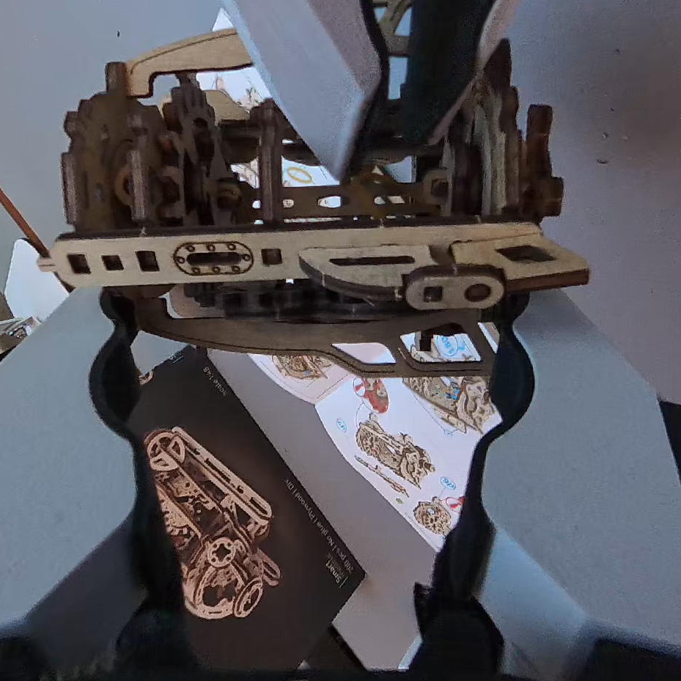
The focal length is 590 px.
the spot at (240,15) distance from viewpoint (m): 0.073
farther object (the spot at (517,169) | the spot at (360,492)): spot at (360,492)
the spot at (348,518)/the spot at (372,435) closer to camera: spot at (372,435)
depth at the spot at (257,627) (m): 0.361
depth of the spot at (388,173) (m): 0.203
